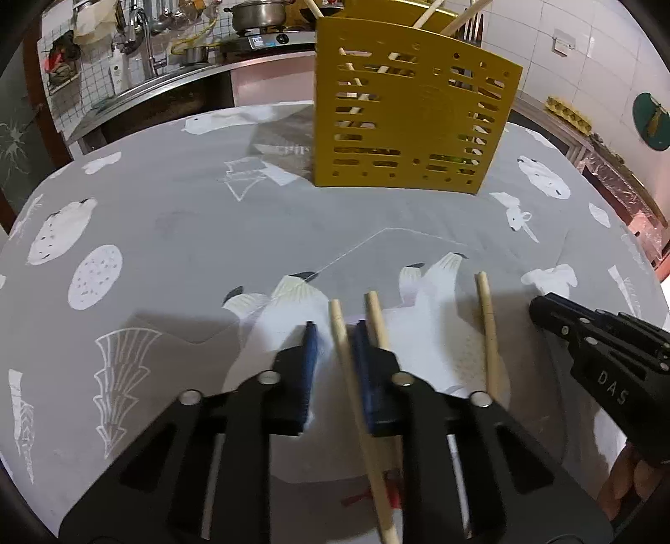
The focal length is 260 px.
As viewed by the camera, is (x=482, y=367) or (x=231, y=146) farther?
(x=231, y=146)

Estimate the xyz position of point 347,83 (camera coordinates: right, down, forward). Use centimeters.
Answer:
(0.8, -11.6, 13.4)

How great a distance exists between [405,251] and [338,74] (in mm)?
122

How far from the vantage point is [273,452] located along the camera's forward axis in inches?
3.52

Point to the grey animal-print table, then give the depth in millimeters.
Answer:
(188, 234), 159 millimeters

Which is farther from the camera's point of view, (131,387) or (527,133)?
(527,133)

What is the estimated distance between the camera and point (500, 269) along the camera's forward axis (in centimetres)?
15.6

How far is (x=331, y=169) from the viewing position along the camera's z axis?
0.615 ft

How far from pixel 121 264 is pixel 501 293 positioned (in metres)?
0.265

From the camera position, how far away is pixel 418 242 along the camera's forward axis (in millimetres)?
166

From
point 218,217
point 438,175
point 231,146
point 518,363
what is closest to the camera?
point 518,363

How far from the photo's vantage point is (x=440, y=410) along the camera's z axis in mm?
64

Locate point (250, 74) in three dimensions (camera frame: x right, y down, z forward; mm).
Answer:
(-319, -727, 741)

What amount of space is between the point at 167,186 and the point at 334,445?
0.235m

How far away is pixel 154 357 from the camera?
109 mm

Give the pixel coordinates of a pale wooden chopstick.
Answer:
[356, 401]

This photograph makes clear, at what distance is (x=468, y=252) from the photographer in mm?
163

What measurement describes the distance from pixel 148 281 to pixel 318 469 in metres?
0.145

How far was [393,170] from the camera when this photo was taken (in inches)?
7.51
